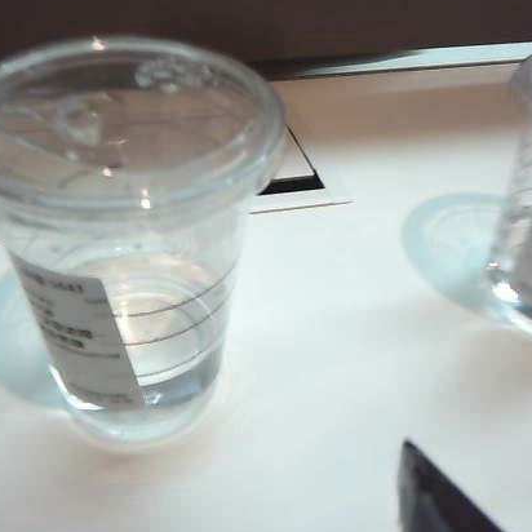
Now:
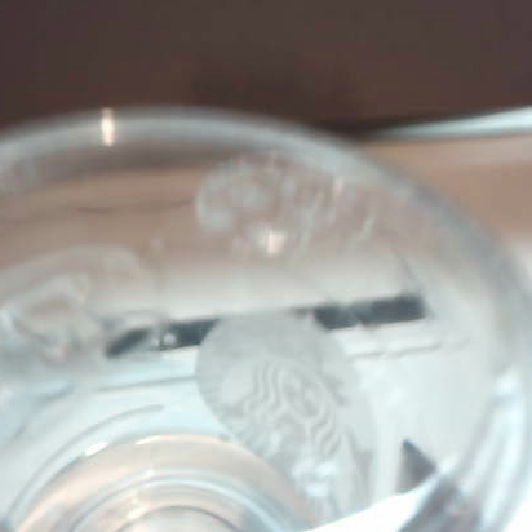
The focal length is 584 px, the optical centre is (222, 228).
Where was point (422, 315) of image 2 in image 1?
[317, 187]
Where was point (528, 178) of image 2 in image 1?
[413, 100]
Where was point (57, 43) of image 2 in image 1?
out of view
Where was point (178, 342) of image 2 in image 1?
hidden
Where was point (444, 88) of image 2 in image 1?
[350, 32]
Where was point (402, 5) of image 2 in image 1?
out of view
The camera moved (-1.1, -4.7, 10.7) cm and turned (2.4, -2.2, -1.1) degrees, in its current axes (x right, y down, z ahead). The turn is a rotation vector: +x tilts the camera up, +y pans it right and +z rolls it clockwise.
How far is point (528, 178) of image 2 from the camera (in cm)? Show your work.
Match in image 1: (413, 100)
Lens distortion: small
Corrected for the turn = (413, 100) rotated by (-2.4, 2.2, 1.1) degrees = (439, 128)
Parallax in x = 439 - 528 = -89 px
Pixels from centre = 439 - 222 = 217 px
Depth = (focal length * move right - pixels from centre * move ahead) / parallax = (584 * (-1.1) - 217 * 10.7) / (-89) = (-642.4 - 2321.9) / (-89) = -2964.3 / (-89) = 33.3 cm
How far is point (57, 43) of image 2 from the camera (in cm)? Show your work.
Match in image 1: out of view, so can't triangulate
Depth ≈ 27.9 cm
